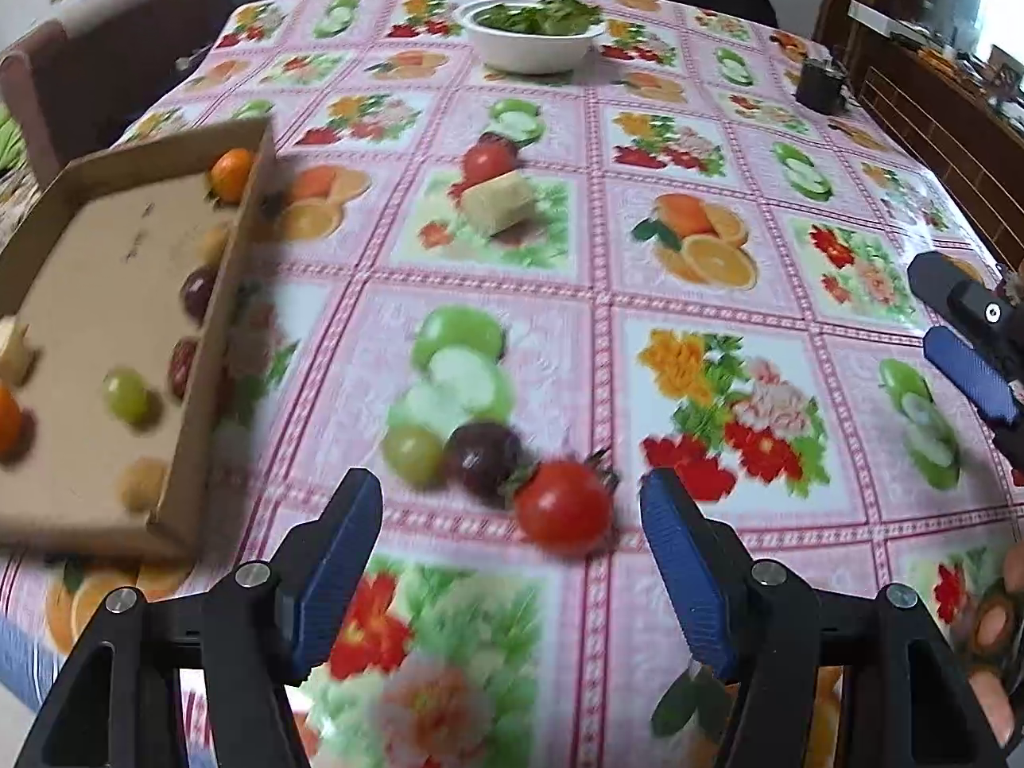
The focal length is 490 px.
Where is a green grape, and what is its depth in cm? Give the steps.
Location: (413, 453)
Endpoints: (412, 423), (412, 490)
Span in pixels = 490 - 423 = 67 px
True span ~ 2.4 cm
Depth = focal length * true span / span in pixels = 490 * 2.4 / 67 = 17.6 cm
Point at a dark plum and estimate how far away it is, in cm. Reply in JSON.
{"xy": [483, 457], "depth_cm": 15.8}
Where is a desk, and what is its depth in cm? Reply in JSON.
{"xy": [694, 273], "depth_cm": 25.6}
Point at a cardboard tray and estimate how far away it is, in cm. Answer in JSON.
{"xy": [90, 296], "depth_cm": 21.6}
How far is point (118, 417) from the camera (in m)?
0.160
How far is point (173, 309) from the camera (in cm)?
21.4
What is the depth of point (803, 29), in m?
1.253
